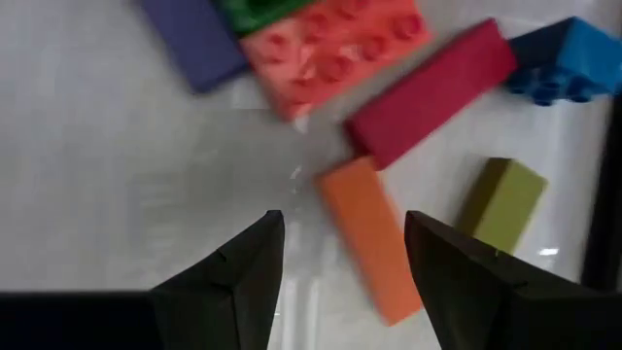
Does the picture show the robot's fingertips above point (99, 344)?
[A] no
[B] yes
B
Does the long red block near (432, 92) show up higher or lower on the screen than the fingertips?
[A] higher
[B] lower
A
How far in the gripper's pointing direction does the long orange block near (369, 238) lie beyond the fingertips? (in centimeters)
1.9 cm.
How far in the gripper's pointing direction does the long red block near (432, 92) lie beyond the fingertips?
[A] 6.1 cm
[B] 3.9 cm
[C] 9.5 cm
B
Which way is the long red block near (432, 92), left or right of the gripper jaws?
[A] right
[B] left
A
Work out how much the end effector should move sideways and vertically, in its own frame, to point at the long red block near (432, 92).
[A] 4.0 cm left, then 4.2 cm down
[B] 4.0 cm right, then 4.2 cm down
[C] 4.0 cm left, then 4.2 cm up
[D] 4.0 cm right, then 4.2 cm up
D
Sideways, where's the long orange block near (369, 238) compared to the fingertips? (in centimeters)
1.4 cm right.
